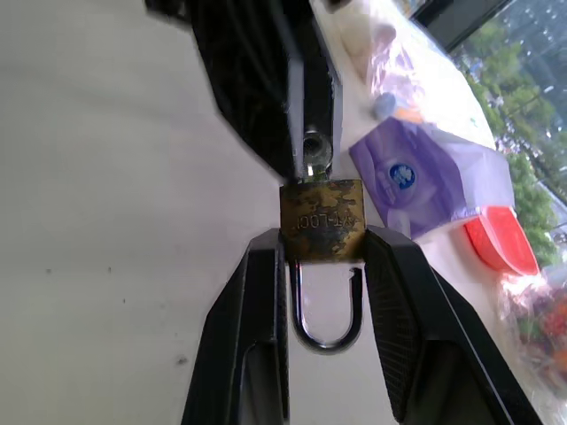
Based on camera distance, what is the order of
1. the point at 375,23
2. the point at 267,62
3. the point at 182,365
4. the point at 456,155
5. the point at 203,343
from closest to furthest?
the point at 203,343 < the point at 267,62 < the point at 182,365 < the point at 456,155 < the point at 375,23

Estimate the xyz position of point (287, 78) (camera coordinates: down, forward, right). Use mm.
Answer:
(-34, 87, 2)

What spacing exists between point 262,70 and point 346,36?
452 mm

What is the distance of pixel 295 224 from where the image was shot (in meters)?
0.096

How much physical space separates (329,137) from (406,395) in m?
0.070

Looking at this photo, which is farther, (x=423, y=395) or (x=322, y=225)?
(x=322, y=225)

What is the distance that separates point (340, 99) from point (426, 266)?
0.209 ft

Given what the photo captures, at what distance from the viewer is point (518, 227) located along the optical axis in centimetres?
44.3

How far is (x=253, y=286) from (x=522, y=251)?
1.529ft

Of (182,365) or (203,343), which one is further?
(182,365)

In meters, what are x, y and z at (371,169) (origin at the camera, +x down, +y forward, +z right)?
(-0.041, 0.332, 0.088)

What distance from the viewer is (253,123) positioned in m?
0.095

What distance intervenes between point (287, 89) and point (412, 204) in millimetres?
250

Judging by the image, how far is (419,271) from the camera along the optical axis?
0.229ft

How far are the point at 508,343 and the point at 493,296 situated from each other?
0.053m

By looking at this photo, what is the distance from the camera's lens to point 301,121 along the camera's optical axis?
0.096m

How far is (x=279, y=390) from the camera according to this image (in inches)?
2.54

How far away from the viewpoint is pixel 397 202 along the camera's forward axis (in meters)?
0.317

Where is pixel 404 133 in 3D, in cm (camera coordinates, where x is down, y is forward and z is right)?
(-7.2, 31.7, 11.4)

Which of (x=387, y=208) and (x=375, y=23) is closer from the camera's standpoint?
(x=387, y=208)

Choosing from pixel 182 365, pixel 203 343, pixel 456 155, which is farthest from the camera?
pixel 456 155

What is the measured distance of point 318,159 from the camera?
10.5 cm

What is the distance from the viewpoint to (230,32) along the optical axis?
0.088 meters
